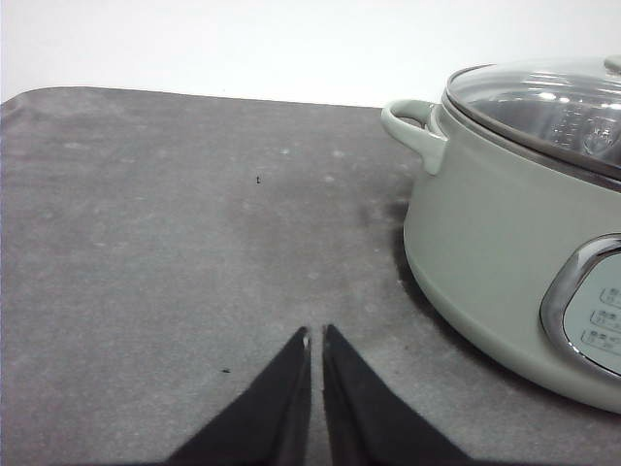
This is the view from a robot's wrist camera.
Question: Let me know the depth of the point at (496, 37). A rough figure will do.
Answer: Approx. 695 millimeters.

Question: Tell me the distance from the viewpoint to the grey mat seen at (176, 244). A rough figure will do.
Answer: Approx. 358 millimeters.

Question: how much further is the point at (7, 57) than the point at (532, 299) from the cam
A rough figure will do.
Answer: Approx. 417 millimeters.

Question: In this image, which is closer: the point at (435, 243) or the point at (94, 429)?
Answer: The point at (94, 429).

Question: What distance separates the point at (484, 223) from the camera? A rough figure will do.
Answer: Approx. 237 millimeters.

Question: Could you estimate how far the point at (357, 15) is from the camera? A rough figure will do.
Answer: Approx. 659 millimeters.

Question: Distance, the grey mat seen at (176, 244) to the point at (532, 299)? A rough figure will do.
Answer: Approx. 263 millimeters.

